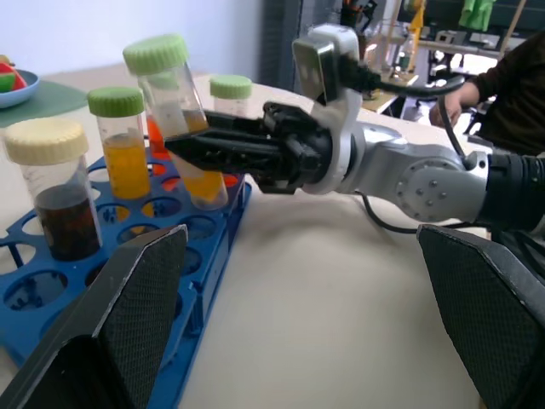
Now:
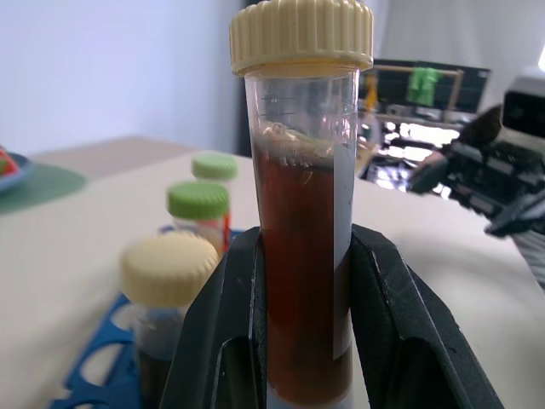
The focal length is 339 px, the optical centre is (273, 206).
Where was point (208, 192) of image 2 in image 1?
[121, 93]
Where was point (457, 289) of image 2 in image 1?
hidden
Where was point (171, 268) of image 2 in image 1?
[38, 138]
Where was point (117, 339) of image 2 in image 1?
hidden
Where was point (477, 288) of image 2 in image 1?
hidden
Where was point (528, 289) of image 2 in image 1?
hidden
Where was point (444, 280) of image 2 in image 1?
hidden
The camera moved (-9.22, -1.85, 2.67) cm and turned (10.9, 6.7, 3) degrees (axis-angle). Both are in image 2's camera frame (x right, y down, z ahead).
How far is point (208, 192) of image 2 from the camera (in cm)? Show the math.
In image 1: (121, 93)
Lens distortion: small
Without the rotation = (121, 93) rotated by (-10.9, -6.7, -3) degrees = (74, 166)
Parallax in x = 74 - 208 = -134 px
Pixels from centre = 74 - 273 = -199 px
Depth = (focal length × move right - pixels from centre × move ahead) / parallax = (339 × (-9.22) - (-199) × 2.67) / (-134) = (-3125.58 - (-531.33)) / (-134) = -2594.25 / (-134) = 19.4 cm
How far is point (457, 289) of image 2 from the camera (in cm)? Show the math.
In image 1: hidden, so can't triangulate
Depth by eye ≈ 34.1 cm
